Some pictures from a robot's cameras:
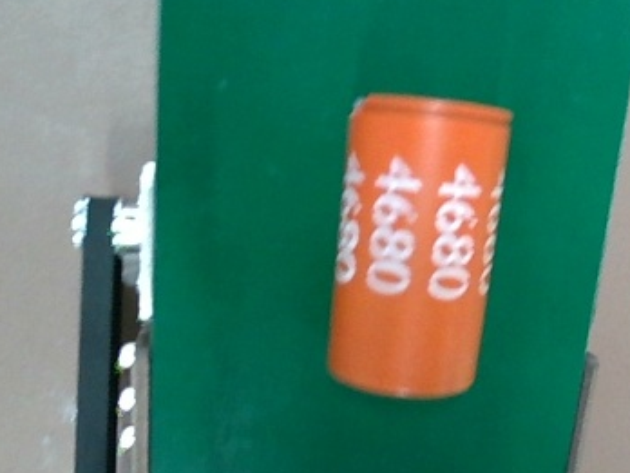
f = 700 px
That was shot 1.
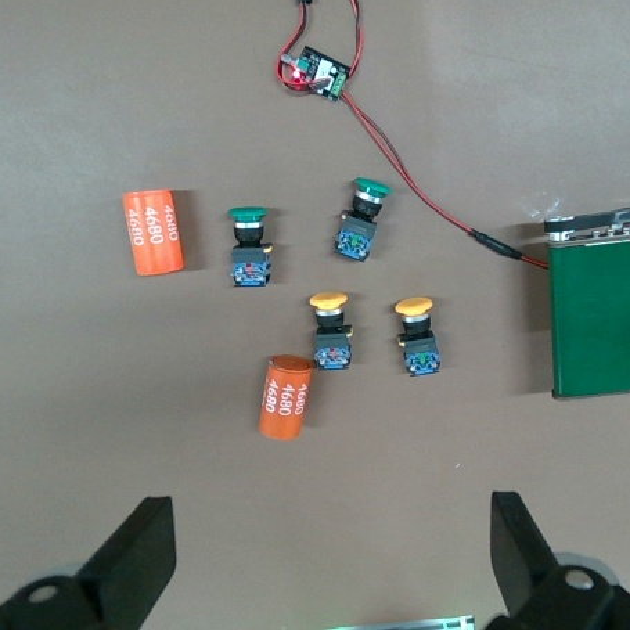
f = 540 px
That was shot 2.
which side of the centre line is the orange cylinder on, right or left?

left

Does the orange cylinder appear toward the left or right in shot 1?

right

